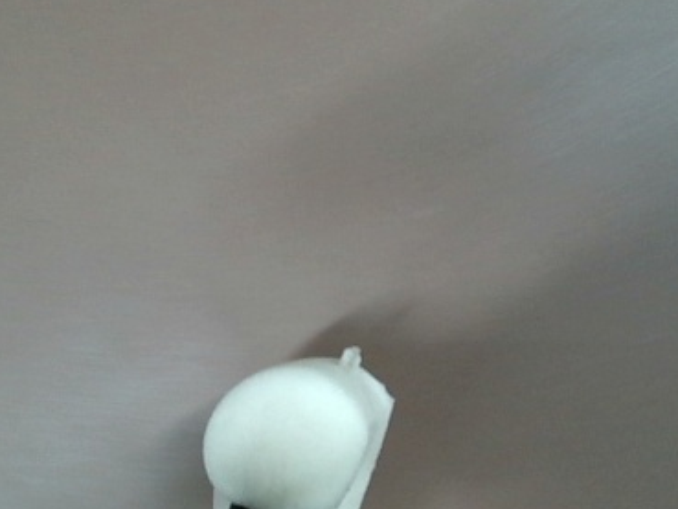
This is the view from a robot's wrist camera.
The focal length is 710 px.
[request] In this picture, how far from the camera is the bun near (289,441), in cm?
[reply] 14.5 cm
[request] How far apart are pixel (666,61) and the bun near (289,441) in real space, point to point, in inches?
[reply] 5.5 in
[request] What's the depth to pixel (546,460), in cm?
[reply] 18.7 cm
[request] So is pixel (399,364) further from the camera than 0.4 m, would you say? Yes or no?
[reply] no
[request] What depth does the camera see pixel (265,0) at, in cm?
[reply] 19.4 cm
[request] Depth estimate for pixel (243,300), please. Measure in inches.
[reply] 7.5 in
